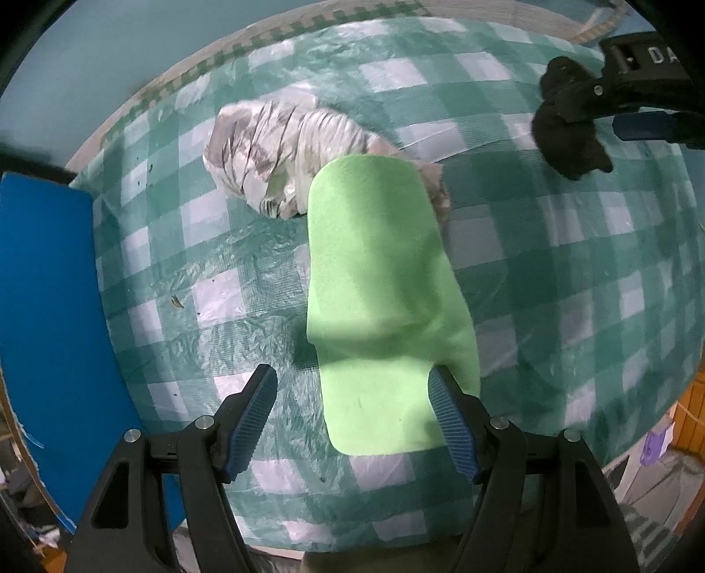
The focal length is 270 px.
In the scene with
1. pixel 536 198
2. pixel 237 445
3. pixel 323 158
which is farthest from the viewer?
pixel 536 198

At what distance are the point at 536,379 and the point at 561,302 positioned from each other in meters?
0.047

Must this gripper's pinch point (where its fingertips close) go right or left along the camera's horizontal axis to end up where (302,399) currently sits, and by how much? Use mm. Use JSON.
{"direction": "left", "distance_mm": 26}

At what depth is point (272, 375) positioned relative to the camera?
0.366 feet

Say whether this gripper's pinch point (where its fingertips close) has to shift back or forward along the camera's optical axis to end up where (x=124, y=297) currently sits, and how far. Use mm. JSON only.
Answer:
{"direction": "forward", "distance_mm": 19}

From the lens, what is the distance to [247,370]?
0.140m

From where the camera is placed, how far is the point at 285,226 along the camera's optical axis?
0.135 m

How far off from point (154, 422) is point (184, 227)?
149 mm

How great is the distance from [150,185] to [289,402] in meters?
0.178

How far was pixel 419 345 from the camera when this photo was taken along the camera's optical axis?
116mm

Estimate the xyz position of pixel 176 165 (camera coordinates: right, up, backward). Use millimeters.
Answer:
(-120, 91, -141)

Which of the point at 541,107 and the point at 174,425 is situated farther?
the point at 174,425

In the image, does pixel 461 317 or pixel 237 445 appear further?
pixel 461 317

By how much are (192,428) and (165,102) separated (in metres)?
0.240

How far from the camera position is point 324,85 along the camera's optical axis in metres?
0.129

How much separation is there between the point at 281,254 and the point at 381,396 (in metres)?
0.090

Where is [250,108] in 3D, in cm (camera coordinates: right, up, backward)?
(-4.3, 7.9, -8.8)

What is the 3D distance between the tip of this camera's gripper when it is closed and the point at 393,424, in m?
0.040

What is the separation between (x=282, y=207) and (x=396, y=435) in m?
0.129

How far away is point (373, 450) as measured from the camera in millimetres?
134

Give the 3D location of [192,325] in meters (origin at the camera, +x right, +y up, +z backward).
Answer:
(-0.096, -0.018, -0.143)

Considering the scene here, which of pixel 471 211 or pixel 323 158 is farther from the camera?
pixel 471 211

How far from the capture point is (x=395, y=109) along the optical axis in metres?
0.127

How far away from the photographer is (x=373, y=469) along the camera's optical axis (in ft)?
0.444

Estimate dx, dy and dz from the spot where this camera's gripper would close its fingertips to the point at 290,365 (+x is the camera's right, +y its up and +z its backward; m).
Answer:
(-0.032, -0.002, -0.007)

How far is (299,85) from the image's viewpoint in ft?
0.429

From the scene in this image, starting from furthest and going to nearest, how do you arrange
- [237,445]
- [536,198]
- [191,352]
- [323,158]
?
[191,352] → [536,198] → [323,158] → [237,445]
